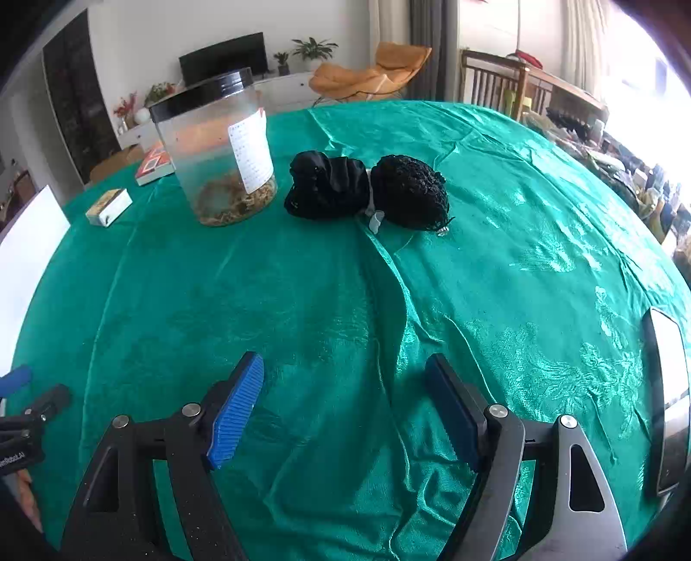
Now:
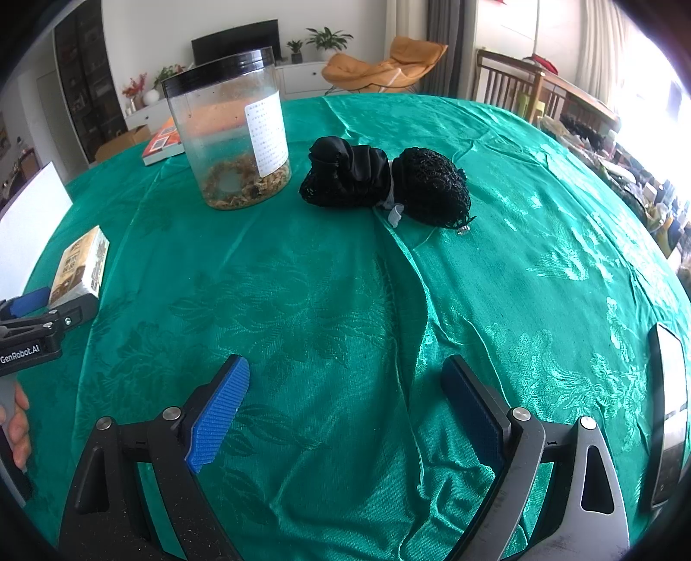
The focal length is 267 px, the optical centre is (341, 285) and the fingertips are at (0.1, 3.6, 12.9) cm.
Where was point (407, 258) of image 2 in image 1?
[387, 262]
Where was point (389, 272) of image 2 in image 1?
[371, 277]
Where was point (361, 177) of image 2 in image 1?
[340, 188]
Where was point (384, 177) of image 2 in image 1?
[362, 186]
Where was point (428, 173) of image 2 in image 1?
[404, 179]
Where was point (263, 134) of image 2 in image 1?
[246, 152]
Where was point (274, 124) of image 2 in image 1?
[257, 143]
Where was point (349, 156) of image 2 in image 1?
[327, 169]
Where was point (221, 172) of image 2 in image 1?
[210, 191]
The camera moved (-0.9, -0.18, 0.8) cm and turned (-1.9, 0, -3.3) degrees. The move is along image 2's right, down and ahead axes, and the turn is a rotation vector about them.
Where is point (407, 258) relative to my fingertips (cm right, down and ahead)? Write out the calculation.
In image 1: (387, 262)
Lens distortion: too large to triangulate
Depth ≈ 14.1 cm
Right of the camera = (x − centre x) × depth / focal length = (407 − 341) × 14.1 / 267 = 3.5 cm
Down from the camera = (y − centre y) × depth / focal length = (258 − 285) × 14.1 / 267 = -1.4 cm
From the fingertips = (right, down, depth) − fingertips = (3.5, -1.4, 14.1) − (0.1, 3.6, 12.9) = (3.4, -5.0, 1.2) cm
Is that point where the fingertips would close? no
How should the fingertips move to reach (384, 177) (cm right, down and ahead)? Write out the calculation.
In image 1: (362, 186)
Lens distortion: small
Corrected for the turn = (362, 186) rotated by (1.9, 0, 3.3) degrees = (368, 177)
Disparity in x = 368 − 384 = -16 px
Pixels from centre = 368 − 341 = 27 px
Depth = (focal length × move right − pixels from centre × move ahead) / disparity = (267 × (-0.9) − 27 × 0.8) / (-16) = (-240.3 − 21.6) / (-16) = -261.9 / (-16) = 16.4 cm
Right of the camera ≈ 2.8 cm
Down from the camera ≈ -7.1 cm
From the fingertips = (right, down, depth) − fingertips = (2.8, -7.1, 16.4) − (0.1, 3.6, 12.9) = (2.7, -10.7, 3.5) cm
Is that point where the fingertips would close? no
